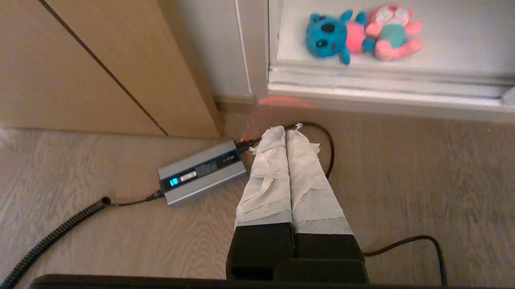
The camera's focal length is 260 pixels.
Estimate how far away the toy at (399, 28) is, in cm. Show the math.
Real size ≈ 11.5 cm
Edges: (377, 38), (417, 21)
Size in pixels = sqrt((417 - 377)^2 + (38 - 21)^2) = 43 px
Depth = focal length * real size / size in pixels = 260 * 11.5 / 43 = 69.5 cm
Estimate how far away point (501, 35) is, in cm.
72.9
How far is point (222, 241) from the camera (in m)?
0.645
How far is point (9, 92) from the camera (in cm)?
58.3
